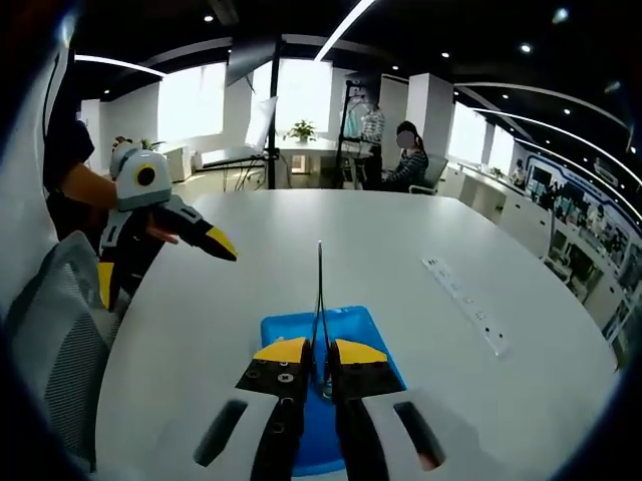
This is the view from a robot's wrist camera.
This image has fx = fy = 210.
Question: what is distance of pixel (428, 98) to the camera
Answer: Approximately 297.8 centimeters.

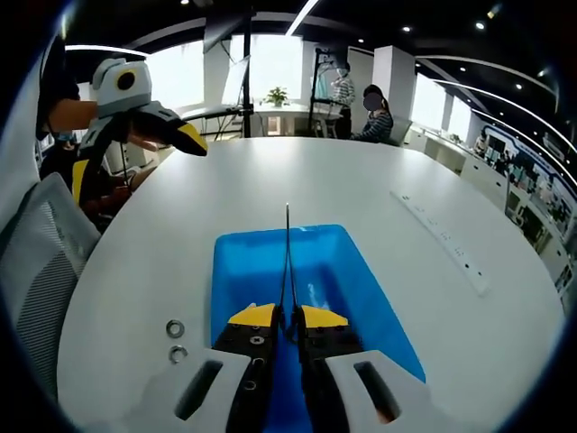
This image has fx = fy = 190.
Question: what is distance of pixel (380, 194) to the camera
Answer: Approximately 35.7 centimeters.

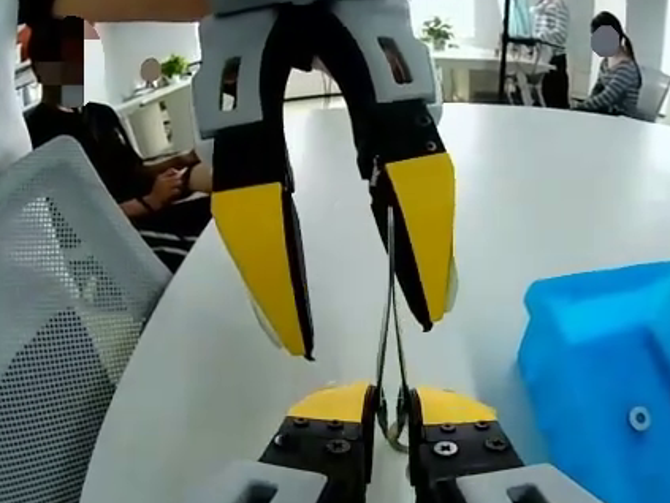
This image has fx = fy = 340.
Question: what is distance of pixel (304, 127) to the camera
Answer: Approximately 57.9 centimeters.

